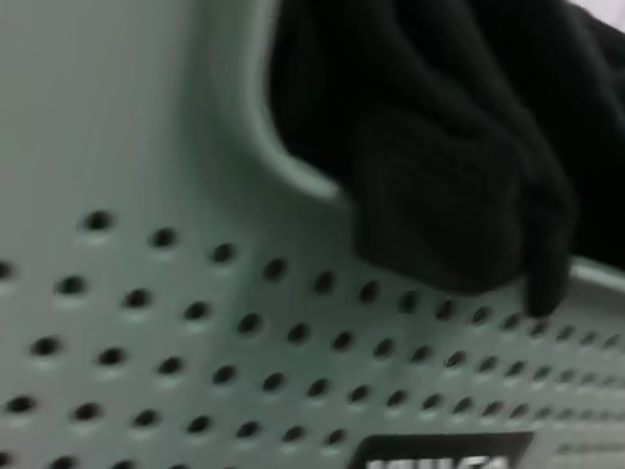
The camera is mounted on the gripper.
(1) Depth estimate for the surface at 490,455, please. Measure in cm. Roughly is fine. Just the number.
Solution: 21
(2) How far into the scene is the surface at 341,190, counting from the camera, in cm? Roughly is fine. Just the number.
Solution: 14
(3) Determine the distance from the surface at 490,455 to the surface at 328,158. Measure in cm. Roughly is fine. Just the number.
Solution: 10
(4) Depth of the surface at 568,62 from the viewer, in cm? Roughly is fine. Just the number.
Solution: 15
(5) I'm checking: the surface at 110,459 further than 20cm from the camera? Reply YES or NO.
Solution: NO.
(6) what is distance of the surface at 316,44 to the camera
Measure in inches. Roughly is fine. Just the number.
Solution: 5
